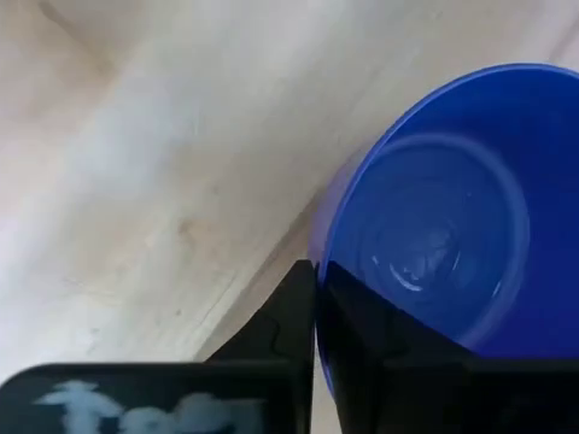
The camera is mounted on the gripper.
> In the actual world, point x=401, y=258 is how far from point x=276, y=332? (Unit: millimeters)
102 mm
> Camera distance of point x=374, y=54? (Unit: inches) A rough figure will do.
6 in
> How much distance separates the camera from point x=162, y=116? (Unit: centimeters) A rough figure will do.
15 cm
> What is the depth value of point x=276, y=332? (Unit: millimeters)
66 mm
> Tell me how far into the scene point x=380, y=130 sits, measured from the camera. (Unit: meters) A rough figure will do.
0.17 m
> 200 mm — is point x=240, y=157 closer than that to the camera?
Yep
